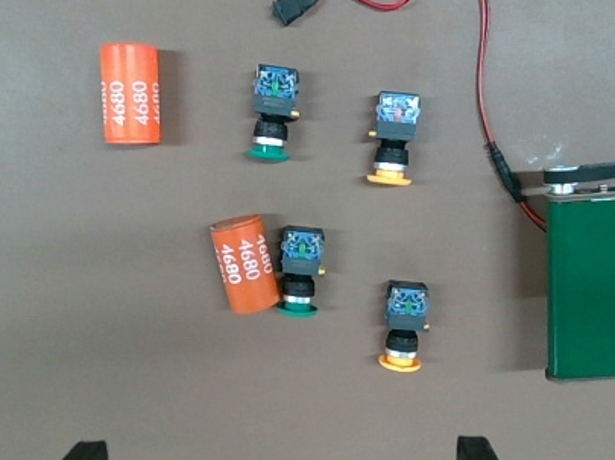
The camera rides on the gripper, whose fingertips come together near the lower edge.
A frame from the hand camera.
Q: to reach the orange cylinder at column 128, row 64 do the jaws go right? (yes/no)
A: No
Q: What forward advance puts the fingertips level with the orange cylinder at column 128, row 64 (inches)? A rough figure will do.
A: 13
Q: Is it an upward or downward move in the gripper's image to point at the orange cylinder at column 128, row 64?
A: up
